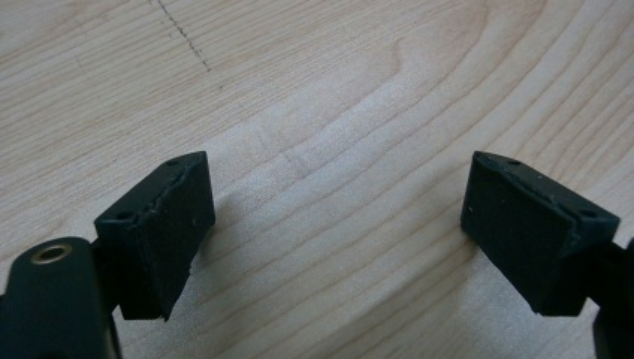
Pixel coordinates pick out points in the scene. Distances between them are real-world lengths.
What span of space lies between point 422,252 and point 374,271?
0.017 metres

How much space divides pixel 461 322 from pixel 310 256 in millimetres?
48

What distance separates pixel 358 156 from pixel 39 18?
0.484 ft

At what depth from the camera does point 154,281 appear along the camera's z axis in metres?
0.066

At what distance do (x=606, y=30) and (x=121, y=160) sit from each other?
20.4cm

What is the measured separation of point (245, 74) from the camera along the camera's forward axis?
129 millimetres

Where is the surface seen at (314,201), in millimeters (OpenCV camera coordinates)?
(-1, 7, 109)

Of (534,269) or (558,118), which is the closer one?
(534,269)

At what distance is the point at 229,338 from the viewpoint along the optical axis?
0.302ft

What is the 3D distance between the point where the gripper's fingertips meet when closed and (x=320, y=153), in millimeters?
10

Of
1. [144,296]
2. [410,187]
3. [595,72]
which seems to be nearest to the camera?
[144,296]

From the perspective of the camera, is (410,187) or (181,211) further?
(410,187)

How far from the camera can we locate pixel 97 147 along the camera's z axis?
11.5 cm

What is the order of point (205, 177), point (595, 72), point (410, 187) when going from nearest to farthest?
1. point (205, 177)
2. point (410, 187)
3. point (595, 72)

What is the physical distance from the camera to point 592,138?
0.120 m

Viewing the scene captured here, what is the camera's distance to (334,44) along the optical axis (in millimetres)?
135

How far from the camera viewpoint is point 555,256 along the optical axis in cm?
6.2

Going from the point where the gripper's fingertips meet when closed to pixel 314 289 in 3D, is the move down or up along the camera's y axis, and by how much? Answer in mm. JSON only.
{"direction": "down", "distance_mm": 38}

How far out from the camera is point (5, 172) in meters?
0.110

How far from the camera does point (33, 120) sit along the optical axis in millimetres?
118

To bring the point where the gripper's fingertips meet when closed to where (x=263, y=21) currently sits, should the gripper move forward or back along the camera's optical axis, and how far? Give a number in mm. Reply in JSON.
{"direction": "forward", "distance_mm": 32}

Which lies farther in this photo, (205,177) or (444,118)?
(444,118)

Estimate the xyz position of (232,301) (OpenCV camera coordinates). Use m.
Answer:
(-0.025, 0.036, 0.096)

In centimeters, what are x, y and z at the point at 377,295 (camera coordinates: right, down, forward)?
(1.8, 3.5, 9.7)

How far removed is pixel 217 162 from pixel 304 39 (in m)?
0.064

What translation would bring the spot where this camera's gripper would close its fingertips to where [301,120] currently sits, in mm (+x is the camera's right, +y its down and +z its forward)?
(-11, -17, 13)

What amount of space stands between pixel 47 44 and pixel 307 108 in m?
0.112
